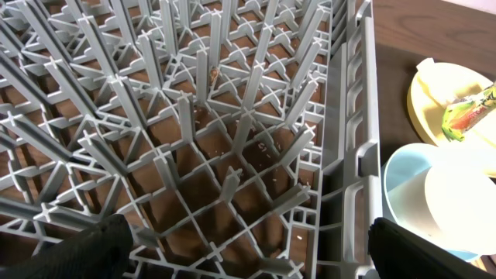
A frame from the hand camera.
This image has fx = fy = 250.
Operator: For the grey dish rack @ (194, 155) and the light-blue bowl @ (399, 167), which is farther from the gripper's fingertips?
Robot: light-blue bowl
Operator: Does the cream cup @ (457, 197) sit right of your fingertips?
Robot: Yes
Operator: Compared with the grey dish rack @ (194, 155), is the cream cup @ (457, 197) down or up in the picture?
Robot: down
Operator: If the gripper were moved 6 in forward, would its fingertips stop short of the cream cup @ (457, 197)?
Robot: No
